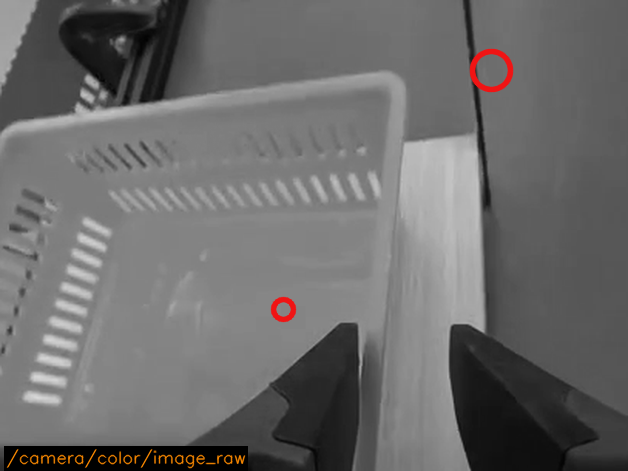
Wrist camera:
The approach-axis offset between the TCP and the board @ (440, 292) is 6cm.
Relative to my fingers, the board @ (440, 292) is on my right.
